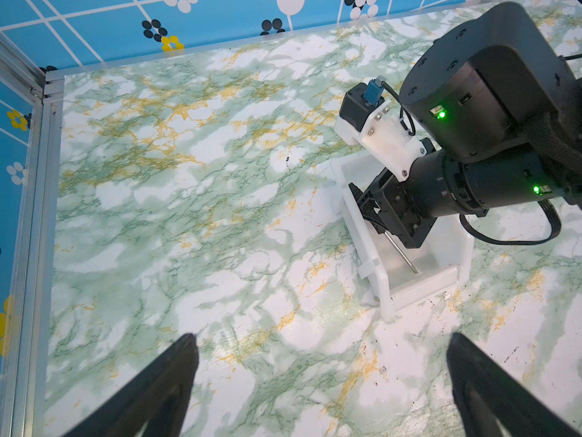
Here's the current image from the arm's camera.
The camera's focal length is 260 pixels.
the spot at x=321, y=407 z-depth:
0.298 meters
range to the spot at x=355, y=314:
0.325 meters
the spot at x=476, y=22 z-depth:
0.129 meters
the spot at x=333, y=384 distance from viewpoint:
0.304 meters
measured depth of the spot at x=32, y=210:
0.402 meters
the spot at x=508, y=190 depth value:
0.162 meters
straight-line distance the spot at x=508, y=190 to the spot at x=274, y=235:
0.268 meters
